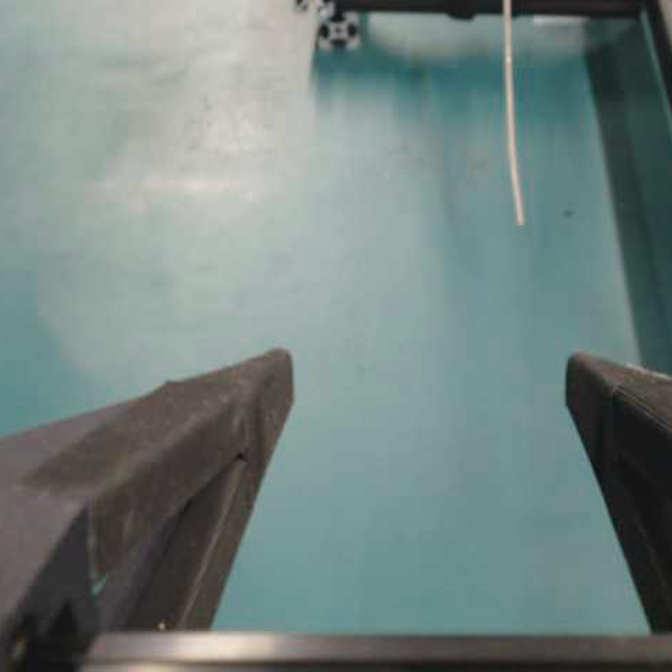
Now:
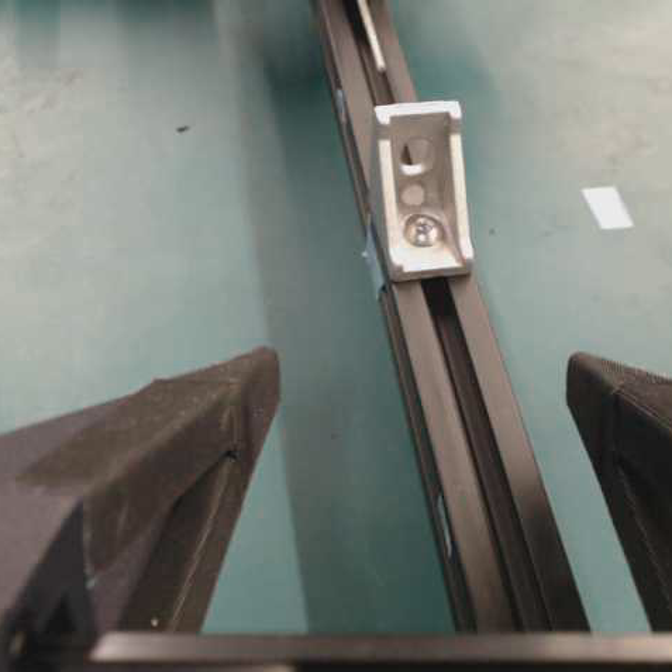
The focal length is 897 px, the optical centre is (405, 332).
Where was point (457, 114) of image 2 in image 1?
out of view
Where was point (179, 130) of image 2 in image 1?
[565, 214]
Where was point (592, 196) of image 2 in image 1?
out of view
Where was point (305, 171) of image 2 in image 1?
[663, 256]
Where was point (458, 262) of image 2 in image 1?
out of view
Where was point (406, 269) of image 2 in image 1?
out of view
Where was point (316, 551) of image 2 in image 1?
out of view
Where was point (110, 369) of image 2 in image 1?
[530, 394]
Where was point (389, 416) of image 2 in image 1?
out of view
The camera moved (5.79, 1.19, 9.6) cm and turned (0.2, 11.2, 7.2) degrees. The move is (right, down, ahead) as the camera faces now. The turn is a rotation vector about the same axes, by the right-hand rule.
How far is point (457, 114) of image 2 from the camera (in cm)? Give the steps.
Same point in image 1: out of view, so can't triangulate
Depth by eye: about 19.5 cm
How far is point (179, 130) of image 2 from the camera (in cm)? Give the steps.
Same point in image 1: (565, 214)
Lens distortion: small
Without the rotation = (565, 214) rotated by (-0.2, -11.2, -7.2) degrees = (373, 211)
Parallax in x = 373 - 179 = 194 px
Pixels from centre = 373 - 405 = -32 px
Depth = (focal length * move right - pixels from centre * move ahead) / parallax = (897 * 5.79 - (-32) * 9.6) / 194 = (5193.63 - (-307.2)) / 194 = 5500.83 / 194 = 28.4 cm
